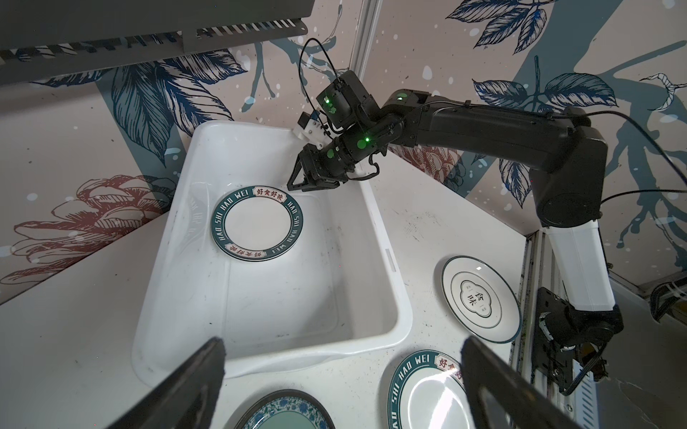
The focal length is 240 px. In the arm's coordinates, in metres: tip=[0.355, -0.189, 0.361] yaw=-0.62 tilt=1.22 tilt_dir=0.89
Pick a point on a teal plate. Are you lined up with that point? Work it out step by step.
Teal plate: at (287, 410)
Where the gripper would land if lowered straight down: (294, 423)
Offset right in the image: about -0.012 m
Offset up in the image: about 0.013 m
Image right, in the arm's axes = (cos(yaw), sin(yaw)) = (cos(-0.62), sin(-0.62)) = (0.814, -0.581)
Image up, in the arm's axes = (-sin(yaw), cos(yaw)) = (0.581, 0.814)
Move = offset right * image right + offset up * image up = -0.012 * (0.814, -0.581) + 0.013 * (0.581, 0.814) = (-0.002, 0.018) m
Goal = tip + move = (0.355, -0.189) + (-0.002, 0.018) = (0.353, -0.171) m
Length of the move = sqrt((-0.002)^2 + 0.018^2) = 0.018 m
Lined up (within 0.02 m)? 0.018 < 0.02, so yes
